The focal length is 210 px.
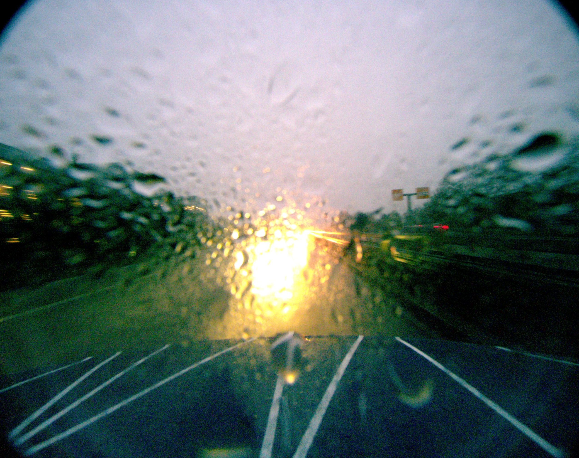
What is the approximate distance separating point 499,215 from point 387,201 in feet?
47.8

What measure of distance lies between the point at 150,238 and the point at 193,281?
32347 millimetres

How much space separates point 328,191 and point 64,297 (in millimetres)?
22124

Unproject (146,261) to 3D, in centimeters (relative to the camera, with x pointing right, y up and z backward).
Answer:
(-940, -215, -1374)

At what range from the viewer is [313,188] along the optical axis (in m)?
24.2

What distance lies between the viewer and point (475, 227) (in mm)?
33371

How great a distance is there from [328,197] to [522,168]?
27.9 meters

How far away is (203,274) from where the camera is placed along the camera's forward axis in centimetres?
867

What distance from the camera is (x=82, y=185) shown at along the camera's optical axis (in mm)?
24914

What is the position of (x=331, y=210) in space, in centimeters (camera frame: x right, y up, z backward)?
(503, 219, -2432)

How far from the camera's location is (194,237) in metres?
52.7

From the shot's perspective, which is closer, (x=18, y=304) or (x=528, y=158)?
(x=18, y=304)

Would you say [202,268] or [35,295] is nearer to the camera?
[35,295]

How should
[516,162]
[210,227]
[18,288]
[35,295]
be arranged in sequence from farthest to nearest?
[210,227] → [516,162] → [18,288] → [35,295]

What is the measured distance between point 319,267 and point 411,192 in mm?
32030

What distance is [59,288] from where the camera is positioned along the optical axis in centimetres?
730

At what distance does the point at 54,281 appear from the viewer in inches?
326

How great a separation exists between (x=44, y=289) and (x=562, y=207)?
135 ft

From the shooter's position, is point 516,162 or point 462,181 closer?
point 516,162

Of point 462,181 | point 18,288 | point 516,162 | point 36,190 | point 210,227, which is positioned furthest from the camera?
point 210,227

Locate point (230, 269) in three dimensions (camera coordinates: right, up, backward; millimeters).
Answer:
(-2748, -1875, -9666)

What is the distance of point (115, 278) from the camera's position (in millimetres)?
8710

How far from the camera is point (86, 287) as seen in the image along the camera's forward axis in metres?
7.24
